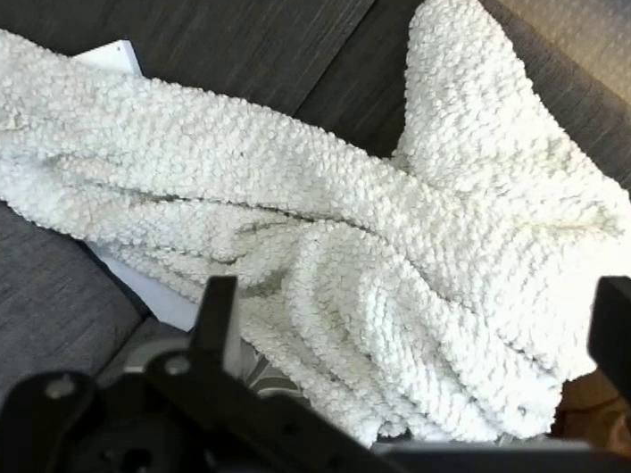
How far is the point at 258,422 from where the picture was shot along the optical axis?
93 millimetres

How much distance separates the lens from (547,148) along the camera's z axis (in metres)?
0.748

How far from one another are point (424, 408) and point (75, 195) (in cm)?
53.7

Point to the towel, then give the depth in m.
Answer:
(289,162), 0.807 m

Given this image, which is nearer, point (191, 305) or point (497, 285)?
point (497, 285)

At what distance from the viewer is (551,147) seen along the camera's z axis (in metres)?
0.748

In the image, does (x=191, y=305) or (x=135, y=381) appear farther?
(x=191, y=305)

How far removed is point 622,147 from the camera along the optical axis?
79.6 centimetres

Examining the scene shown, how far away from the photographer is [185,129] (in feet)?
2.726

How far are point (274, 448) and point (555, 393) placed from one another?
2.401 ft

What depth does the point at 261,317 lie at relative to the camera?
0.852 metres

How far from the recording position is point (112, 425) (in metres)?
0.110

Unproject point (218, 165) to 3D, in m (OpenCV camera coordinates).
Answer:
(-0.125, -0.091, 0.832)

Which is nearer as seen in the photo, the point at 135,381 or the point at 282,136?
the point at 135,381

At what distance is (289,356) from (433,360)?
17.8 cm

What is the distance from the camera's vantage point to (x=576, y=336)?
72.4 cm

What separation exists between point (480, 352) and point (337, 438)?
0.629 m

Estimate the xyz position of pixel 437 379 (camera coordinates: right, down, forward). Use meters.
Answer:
(0.127, 0.150, 0.692)
